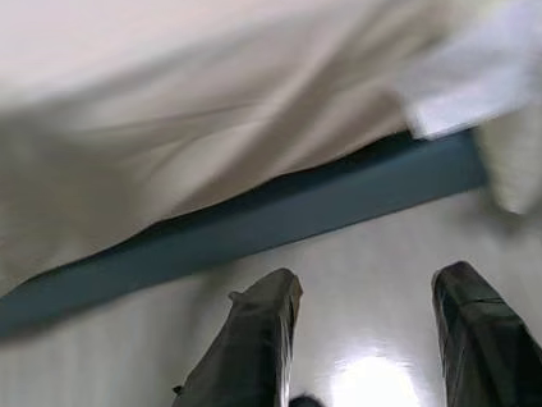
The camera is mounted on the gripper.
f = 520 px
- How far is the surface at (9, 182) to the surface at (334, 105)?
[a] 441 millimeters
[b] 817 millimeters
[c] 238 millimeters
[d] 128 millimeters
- [c]
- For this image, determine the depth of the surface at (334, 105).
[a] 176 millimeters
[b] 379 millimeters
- [b]
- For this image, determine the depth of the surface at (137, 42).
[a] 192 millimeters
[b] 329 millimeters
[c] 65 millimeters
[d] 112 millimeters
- [b]
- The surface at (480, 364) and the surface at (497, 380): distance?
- 5 millimeters
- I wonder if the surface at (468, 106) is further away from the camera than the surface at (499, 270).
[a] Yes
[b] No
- [b]
